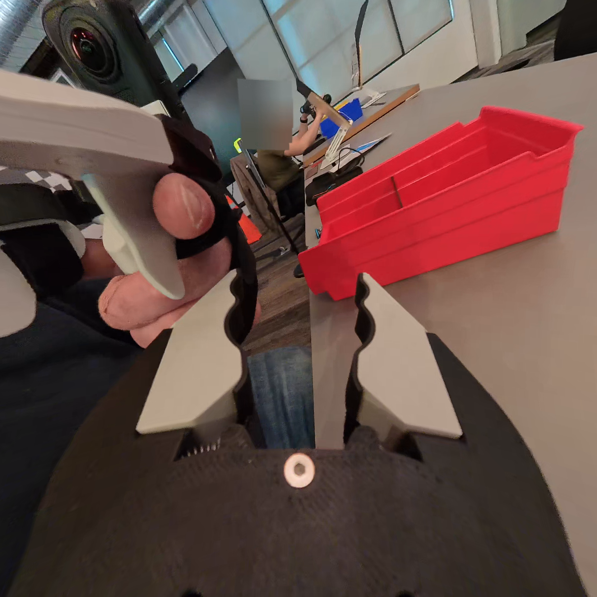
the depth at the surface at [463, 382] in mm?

73

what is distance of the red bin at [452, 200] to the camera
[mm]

256

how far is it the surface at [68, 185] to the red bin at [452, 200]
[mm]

727

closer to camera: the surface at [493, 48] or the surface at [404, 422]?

surface at [404, 422]

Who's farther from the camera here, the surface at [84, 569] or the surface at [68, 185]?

surface at [68, 185]

